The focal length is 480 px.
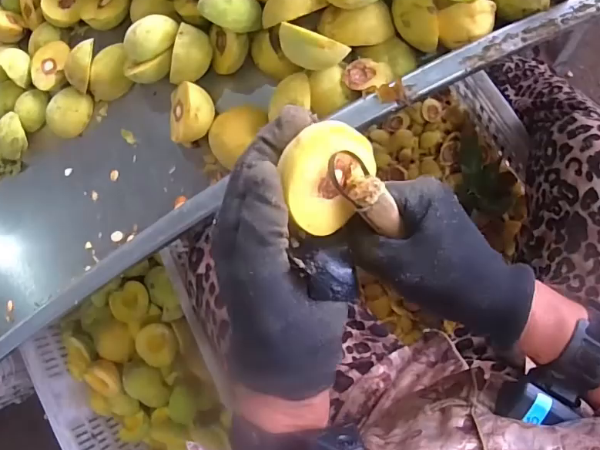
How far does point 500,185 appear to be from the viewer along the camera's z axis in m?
0.634

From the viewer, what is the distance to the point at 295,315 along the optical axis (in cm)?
26.7

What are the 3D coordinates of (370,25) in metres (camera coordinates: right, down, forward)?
(0.061, -0.175, 0.382)

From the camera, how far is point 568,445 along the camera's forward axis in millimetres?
197

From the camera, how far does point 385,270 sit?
281mm

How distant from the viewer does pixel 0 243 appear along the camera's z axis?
1.825 feet

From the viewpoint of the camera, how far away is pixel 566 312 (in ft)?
0.828

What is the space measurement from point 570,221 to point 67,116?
1.783 ft

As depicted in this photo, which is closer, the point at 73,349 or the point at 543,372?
the point at 543,372

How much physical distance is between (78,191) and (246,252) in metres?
0.350

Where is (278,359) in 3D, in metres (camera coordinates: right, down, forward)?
(-0.012, 0.078, 0.270)

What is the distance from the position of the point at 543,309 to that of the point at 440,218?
3.28 inches

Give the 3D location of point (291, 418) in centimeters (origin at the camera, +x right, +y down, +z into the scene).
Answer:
(-0.5, 12.2, 28.2)

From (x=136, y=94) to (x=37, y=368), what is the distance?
488 mm

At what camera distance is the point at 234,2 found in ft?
1.280

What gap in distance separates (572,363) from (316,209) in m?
0.183

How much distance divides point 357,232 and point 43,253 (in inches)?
16.70

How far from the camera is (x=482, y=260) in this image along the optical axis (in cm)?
26.4

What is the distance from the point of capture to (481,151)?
25.12 inches
